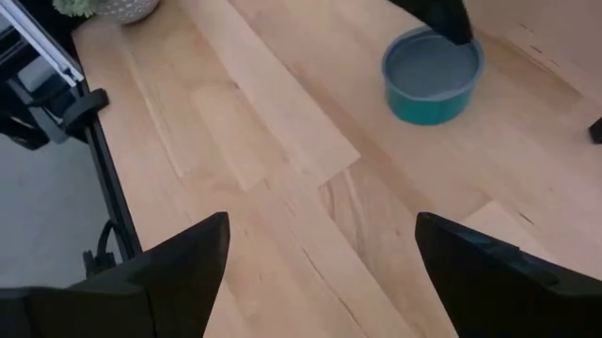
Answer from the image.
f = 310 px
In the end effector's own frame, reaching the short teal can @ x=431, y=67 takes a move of 81 mm right, 50 mm up and 128 mm forward.
